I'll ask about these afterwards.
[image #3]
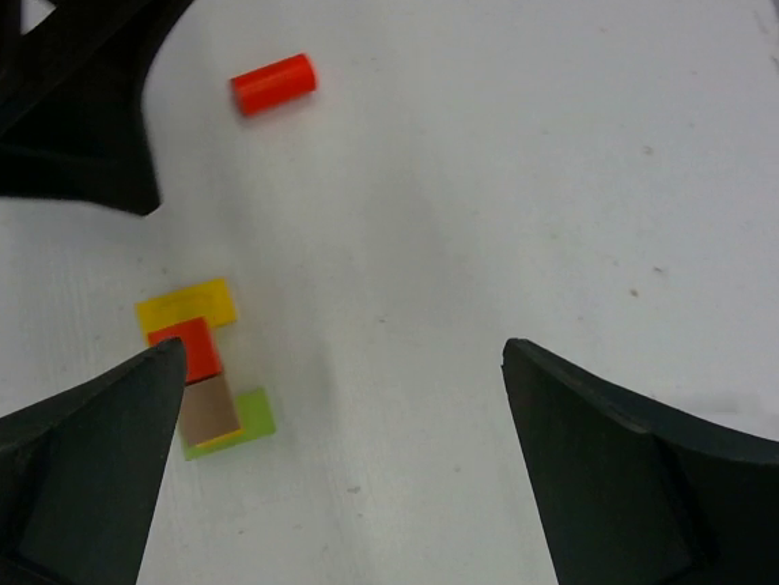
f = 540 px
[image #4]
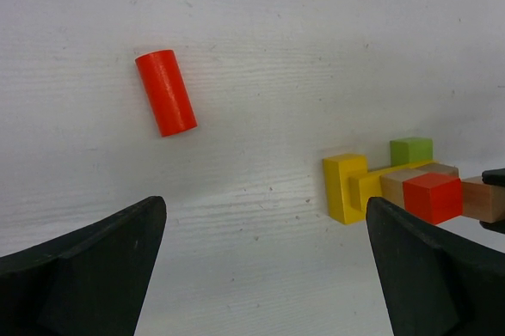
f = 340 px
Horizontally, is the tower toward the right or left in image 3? left
